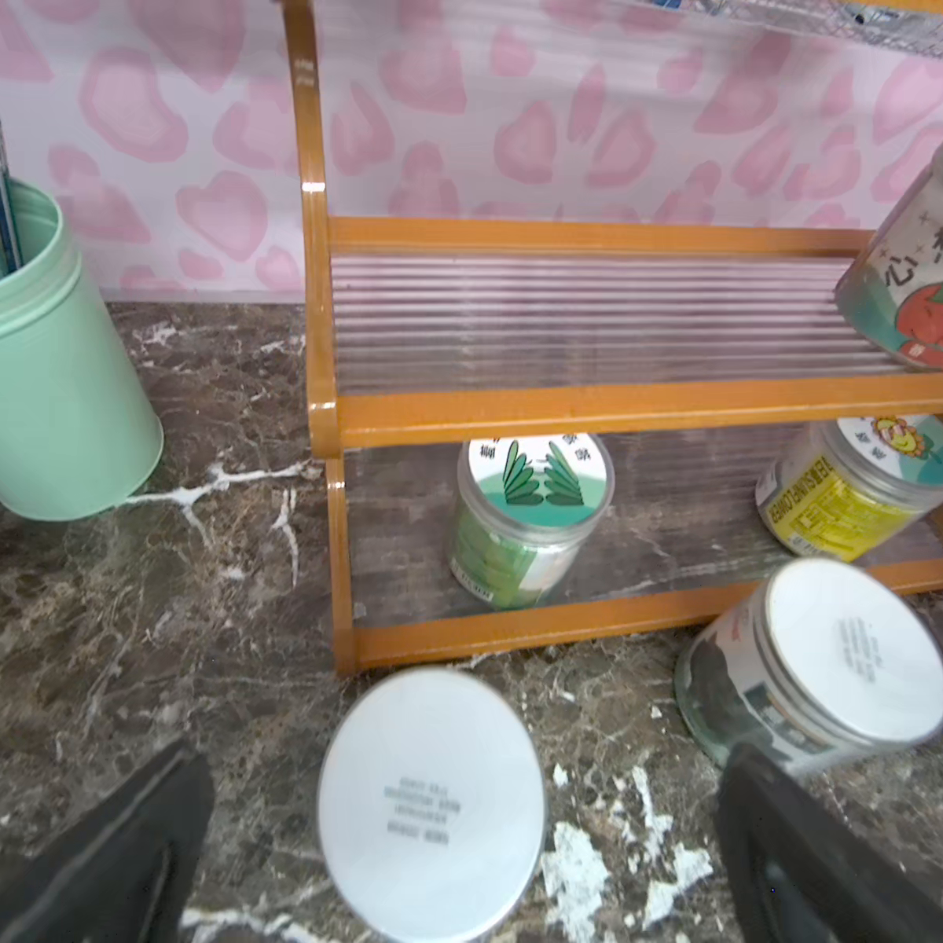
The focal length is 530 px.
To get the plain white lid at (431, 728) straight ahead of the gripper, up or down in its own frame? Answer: down
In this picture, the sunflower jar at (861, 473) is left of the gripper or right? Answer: right
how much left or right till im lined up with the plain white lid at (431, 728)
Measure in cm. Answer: 1.1 left
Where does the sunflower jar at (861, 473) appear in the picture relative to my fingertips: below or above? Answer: above
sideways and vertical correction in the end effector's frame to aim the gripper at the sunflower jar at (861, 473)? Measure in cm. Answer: 24.0 right / 5.5 down
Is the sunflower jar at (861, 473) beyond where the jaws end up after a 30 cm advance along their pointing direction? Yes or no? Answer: no
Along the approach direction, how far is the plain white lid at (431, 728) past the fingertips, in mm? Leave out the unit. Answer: 78
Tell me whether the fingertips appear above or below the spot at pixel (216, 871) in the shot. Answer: above
